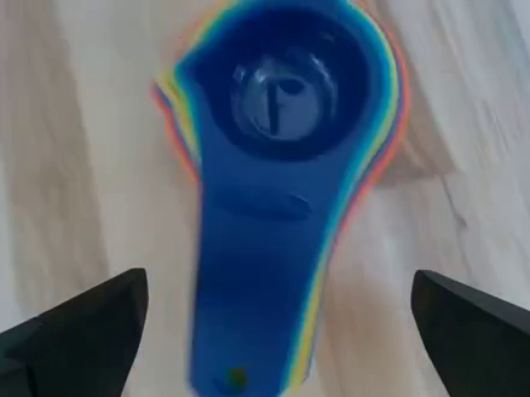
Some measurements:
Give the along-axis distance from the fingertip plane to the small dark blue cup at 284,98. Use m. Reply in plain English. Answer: The small dark blue cup at 284,98 lies ahead of the gripper tips, along the gripper axis, by 0.031 m.
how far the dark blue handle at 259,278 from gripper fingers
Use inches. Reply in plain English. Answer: The distance separating the dark blue handle at 259,278 from the fingertips is 0.3 in.
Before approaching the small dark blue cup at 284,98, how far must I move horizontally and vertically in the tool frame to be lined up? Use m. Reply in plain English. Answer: In the gripper's own frame, pointing the fingers straight at the small dark blue cup at 284,98 calls for a shift of 0.001 m right and 0.049 m up.
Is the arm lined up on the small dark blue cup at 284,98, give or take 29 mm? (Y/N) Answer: N.
